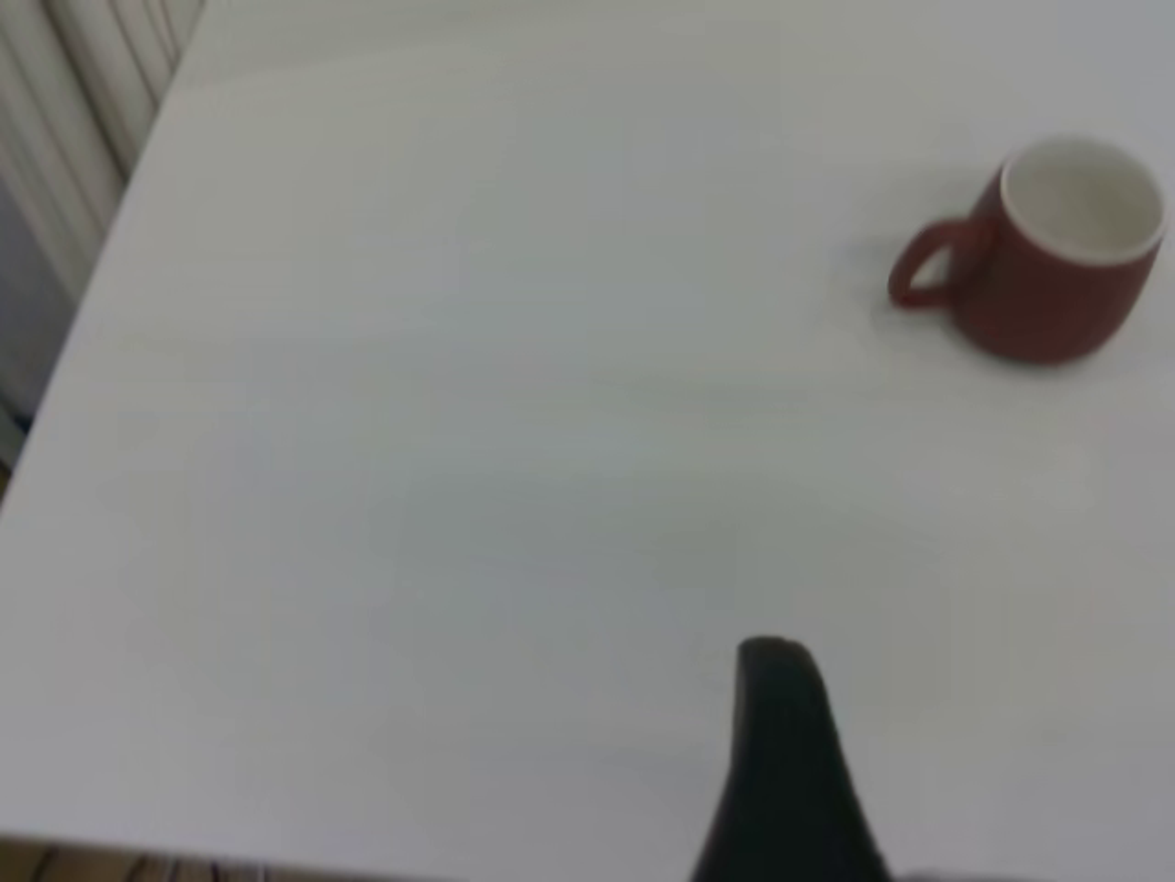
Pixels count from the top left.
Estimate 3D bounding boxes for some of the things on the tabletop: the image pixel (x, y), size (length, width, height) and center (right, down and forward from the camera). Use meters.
1. red mug: [1051, 261]; [0.105, 0.087, 0.092]; [0.219, -0.097, 0.561] m

